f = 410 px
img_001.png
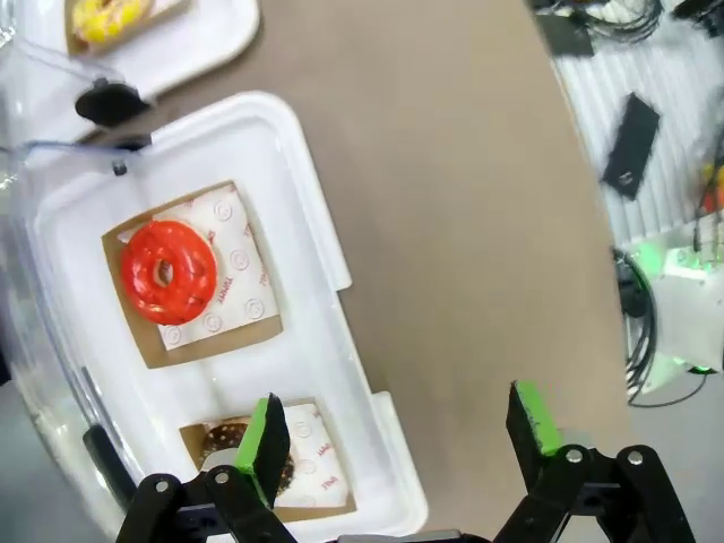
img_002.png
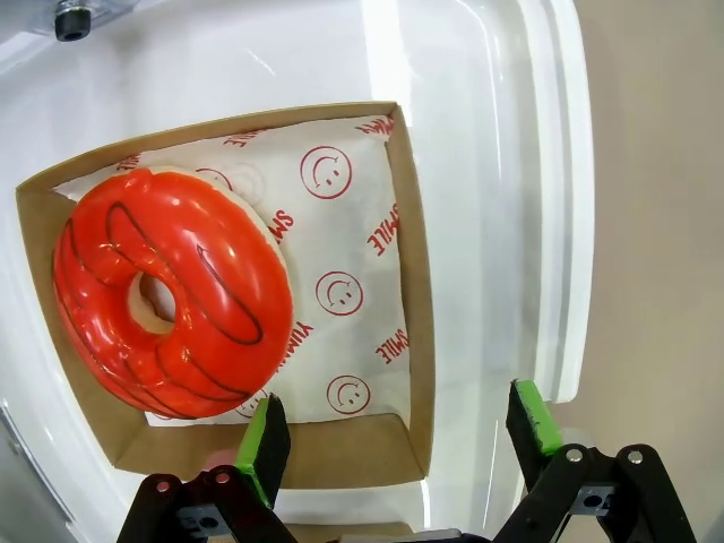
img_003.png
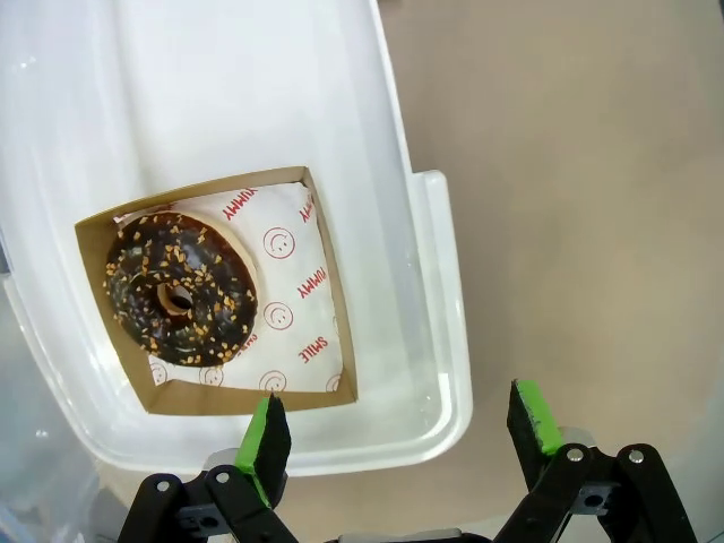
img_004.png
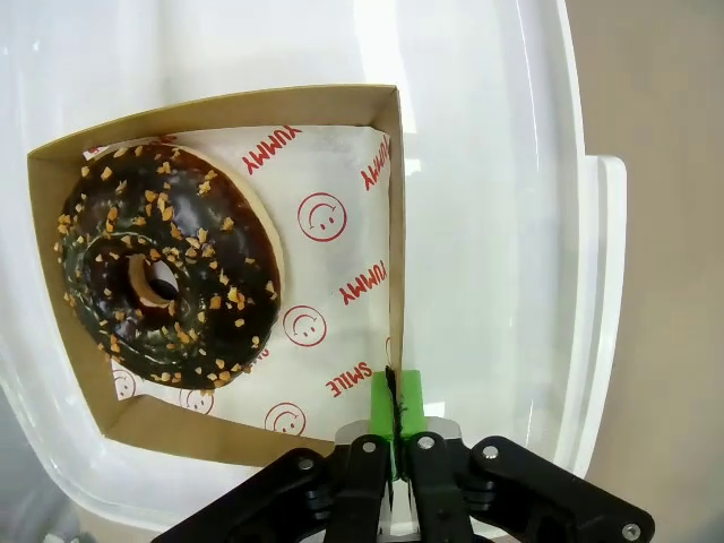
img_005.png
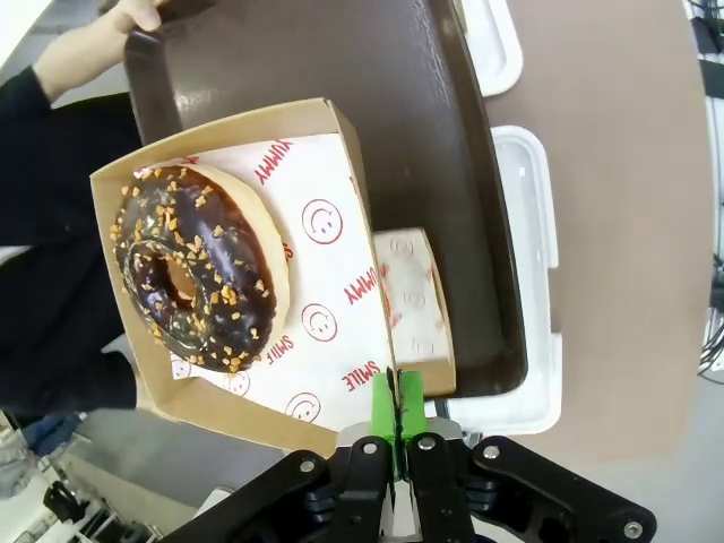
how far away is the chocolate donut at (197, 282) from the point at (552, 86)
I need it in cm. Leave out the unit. 46.0
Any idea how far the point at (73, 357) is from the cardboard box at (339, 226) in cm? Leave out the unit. 56.0
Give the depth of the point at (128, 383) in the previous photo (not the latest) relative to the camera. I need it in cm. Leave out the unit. 17.0
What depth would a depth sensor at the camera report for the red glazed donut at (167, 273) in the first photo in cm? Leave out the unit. 32.8
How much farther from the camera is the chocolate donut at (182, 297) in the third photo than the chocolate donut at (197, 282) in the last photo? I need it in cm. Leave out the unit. 6.9
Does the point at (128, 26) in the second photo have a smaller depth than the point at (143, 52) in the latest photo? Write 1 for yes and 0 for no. 1
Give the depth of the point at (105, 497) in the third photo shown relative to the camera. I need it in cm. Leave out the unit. 31.8
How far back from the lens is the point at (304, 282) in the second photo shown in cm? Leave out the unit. 15.0
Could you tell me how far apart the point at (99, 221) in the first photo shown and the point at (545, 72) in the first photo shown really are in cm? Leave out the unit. 45.2
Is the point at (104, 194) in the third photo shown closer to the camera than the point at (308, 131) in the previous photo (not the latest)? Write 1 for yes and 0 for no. 0
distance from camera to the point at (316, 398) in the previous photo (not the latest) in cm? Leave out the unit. 16.9
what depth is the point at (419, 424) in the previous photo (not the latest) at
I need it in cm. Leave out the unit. 11.3
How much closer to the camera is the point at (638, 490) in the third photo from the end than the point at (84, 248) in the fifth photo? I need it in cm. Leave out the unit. 44.1
